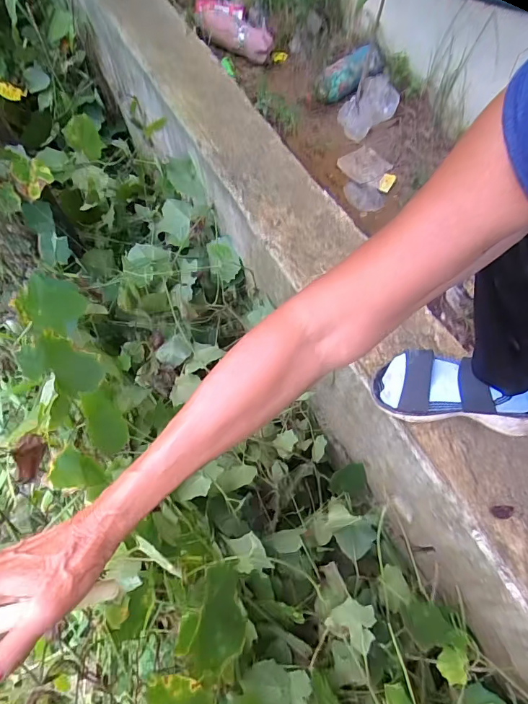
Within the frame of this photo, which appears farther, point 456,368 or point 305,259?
point 305,259

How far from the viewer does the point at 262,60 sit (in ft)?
4.14

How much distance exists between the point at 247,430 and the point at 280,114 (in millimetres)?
930

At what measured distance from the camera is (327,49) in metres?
1.34

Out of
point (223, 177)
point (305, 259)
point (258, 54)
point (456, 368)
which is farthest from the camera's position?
point (258, 54)

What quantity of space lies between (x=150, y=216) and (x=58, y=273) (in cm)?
32.0

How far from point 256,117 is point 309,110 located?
0.35 m

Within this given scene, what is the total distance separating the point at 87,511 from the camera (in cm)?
29.8

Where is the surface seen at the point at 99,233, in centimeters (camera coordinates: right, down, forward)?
(-51.8, -37.3, 132.7)

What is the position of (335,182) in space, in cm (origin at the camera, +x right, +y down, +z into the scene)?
(18.5, -43.9, 109.0)

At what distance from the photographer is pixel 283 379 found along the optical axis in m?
0.31

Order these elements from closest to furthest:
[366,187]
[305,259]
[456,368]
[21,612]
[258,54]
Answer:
1. [21,612]
2. [456,368]
3. [305,259]
4. [366,187]
5. [258,54]

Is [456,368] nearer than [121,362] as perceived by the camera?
Yes

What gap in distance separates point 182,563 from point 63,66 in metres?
1.73

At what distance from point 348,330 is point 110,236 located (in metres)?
1.25

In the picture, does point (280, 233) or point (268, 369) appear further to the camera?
point (280, 233)

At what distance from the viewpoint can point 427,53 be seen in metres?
1.13

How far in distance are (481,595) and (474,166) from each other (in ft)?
2.01

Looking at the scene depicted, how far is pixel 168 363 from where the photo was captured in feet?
3.00

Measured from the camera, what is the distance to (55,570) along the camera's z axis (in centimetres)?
26.6

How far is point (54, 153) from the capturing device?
3.262 feet

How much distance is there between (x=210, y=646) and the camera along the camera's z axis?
0.52 meters

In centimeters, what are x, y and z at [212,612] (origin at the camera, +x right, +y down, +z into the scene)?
(-6.6, 33.1, 53.6)
